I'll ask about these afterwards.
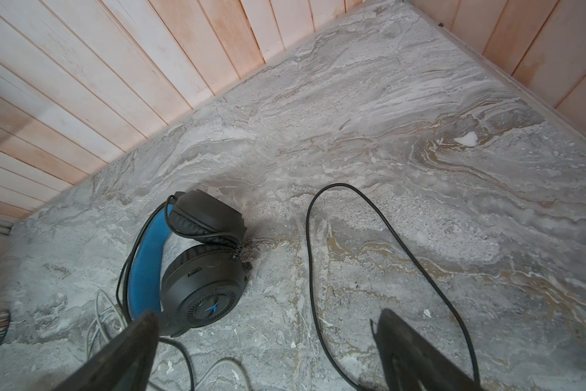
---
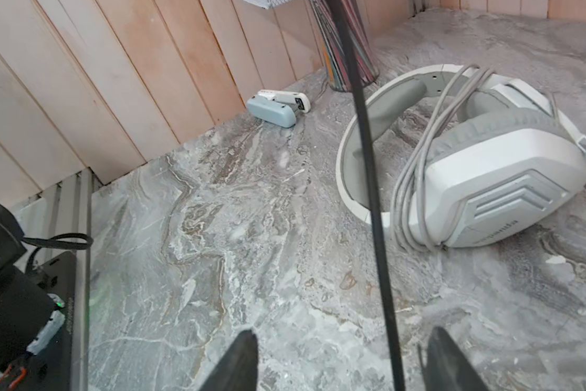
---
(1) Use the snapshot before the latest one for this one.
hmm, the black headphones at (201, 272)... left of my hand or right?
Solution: left
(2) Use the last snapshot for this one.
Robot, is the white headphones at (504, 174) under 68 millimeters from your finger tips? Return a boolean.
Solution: false
